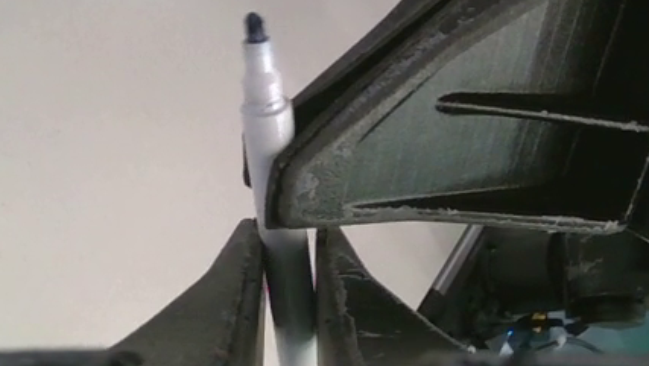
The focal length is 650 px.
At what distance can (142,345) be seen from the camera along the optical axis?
0.079m

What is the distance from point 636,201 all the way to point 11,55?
0.291 m

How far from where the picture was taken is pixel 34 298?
0.302 metres

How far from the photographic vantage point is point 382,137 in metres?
0.120

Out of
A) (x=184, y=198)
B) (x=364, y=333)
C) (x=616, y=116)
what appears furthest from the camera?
(x=184, y=198)

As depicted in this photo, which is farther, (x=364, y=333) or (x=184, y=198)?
(x=184, y=198)

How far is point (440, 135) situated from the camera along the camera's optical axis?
127mm

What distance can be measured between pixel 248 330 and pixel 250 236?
0.124 ft

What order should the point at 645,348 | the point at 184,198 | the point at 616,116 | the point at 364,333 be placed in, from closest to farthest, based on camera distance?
the point at 364,333 < the point at 616,116 < the point at 184,198 < the point at 645,348

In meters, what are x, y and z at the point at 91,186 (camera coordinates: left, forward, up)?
(0.121, 0.333, -0.001)

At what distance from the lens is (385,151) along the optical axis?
0.122 m

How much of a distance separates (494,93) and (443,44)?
19mm

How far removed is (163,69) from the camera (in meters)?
0.379

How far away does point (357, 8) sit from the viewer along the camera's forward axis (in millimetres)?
520

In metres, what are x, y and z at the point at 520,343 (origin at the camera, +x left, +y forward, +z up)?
(-0.164, 0.562, -0.135)

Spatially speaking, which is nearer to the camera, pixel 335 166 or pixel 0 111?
pixel 335 166

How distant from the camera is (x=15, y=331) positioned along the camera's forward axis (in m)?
0.294

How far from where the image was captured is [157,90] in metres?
0.372

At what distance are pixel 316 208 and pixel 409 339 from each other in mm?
42

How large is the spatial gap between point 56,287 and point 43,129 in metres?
0.079

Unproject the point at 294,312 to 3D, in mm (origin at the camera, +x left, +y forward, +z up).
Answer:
(6, 134, -26)

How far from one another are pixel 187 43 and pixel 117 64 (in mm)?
52
